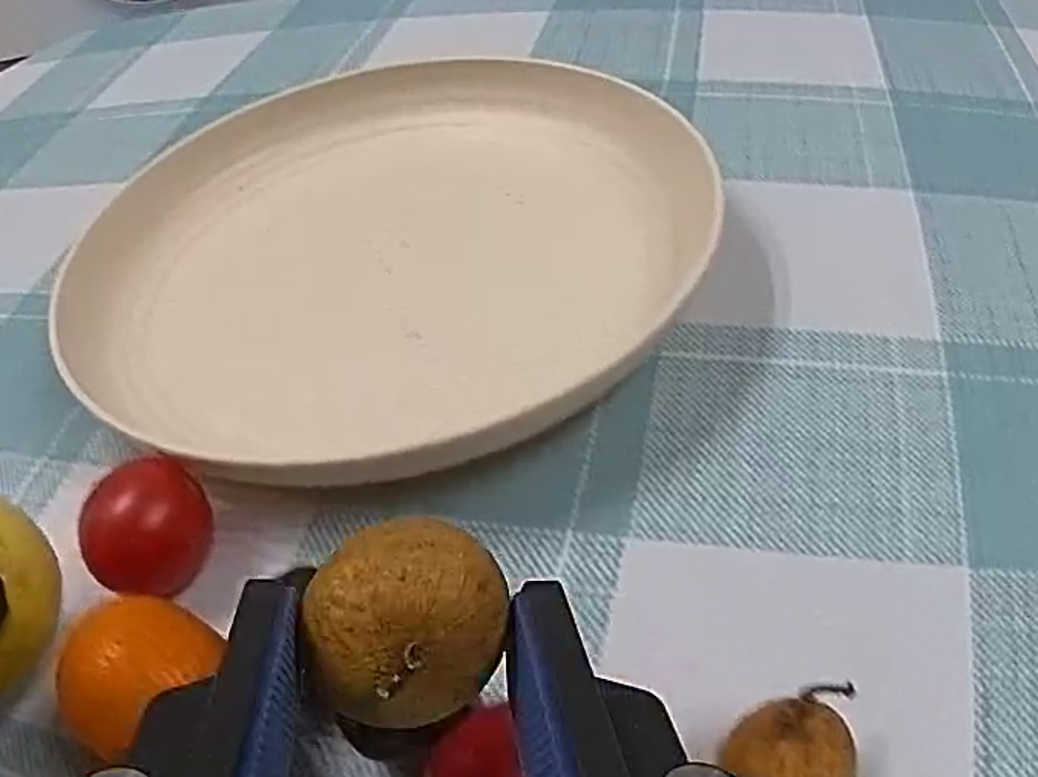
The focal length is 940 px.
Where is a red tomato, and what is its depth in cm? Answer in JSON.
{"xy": [146, 517], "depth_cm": 19.8}
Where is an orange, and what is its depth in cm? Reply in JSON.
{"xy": [129, 649], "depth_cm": 15.8}
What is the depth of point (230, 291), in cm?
29.3
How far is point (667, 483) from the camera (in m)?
0.21
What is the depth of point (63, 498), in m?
0.24
